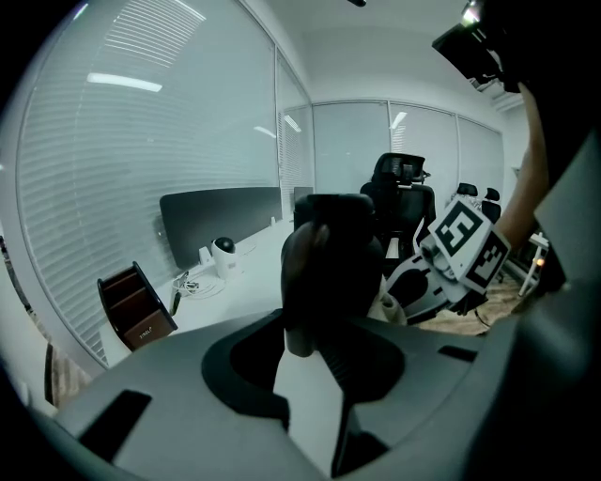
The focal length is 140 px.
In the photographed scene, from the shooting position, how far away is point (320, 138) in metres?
1.69

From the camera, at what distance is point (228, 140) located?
0.53 m

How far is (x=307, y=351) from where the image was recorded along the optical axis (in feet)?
0.33

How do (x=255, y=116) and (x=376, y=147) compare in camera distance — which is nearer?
(x=255, y=116)

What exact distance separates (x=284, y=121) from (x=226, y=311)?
129.2cm

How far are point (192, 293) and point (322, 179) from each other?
1987 mm

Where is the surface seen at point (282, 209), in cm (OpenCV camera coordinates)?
(-13.4, -24.7, 107.0)

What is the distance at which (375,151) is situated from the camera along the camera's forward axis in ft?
5.15

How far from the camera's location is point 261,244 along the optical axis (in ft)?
2.04

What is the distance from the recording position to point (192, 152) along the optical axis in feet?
1.28

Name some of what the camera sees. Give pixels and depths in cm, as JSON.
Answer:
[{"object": "black office chair", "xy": [400, 189], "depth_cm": 72.5}]

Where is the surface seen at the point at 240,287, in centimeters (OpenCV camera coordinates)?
(-15.6, 12.5, 35.0)

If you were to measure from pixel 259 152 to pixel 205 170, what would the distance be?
40.7 centimetres

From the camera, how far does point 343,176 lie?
1.82 m

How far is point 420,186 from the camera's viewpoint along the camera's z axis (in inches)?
26.41

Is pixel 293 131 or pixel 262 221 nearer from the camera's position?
pixel 262 221

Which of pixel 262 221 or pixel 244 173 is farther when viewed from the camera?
pixel 262 221

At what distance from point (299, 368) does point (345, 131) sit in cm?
226.4
